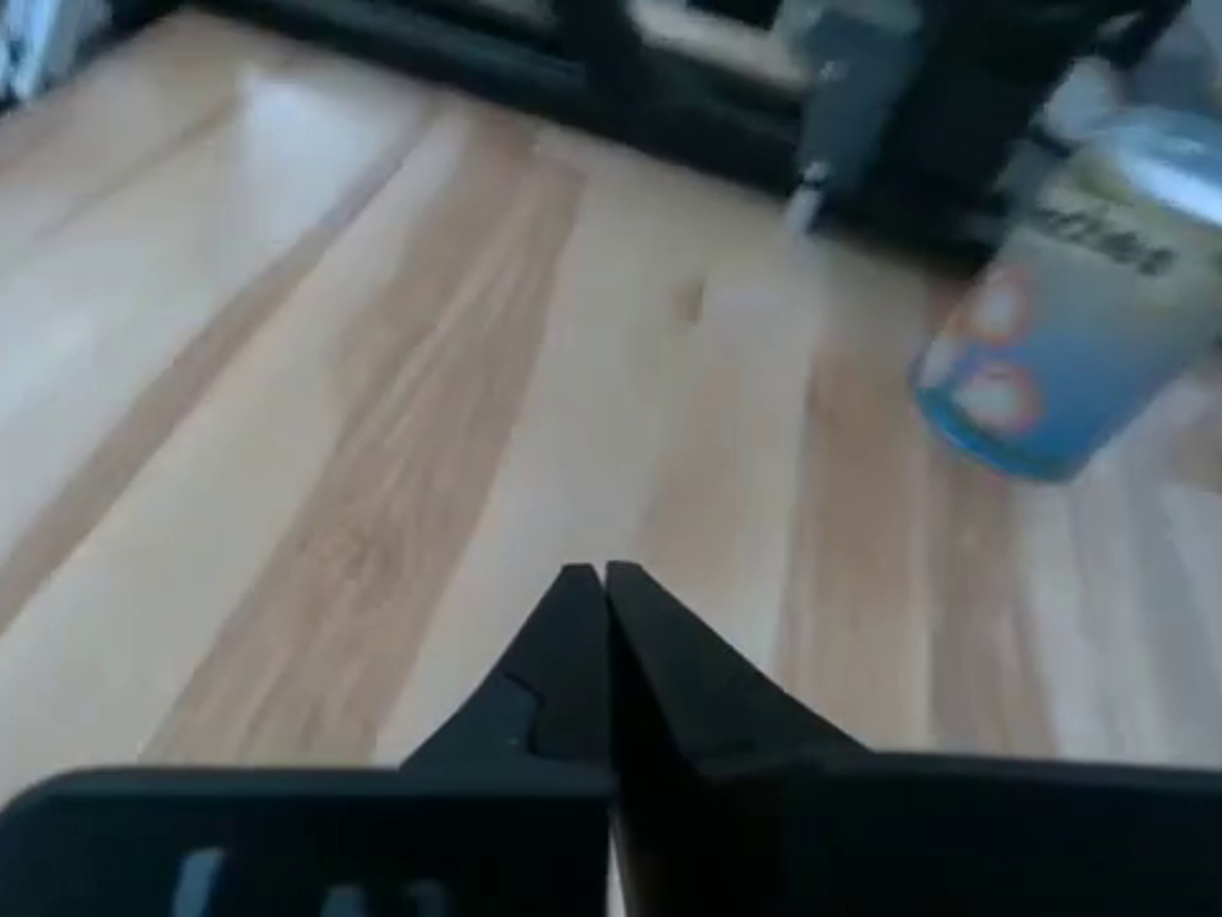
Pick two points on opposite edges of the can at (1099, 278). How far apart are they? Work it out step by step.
Physical size ≈ 6.4 cm
Edges: (1031, 201), (1180, 368)
Size in pixels = √((1180 − 1031)² + (368 − 201)²) = 224 px
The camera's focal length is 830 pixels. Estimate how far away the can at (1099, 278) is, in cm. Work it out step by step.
Depth = focal length × physical size ÷ size in pixels = 830 × 6.4 ÷ 224 = 23.7 cm
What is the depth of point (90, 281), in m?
0.249
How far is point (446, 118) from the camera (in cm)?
33.9
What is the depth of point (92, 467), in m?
0.208
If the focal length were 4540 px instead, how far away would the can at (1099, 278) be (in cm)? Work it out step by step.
Depth = focal length × physical size ÷ size in pixels = 4540 × 6.4 ÷ 224 = 129.7 cm
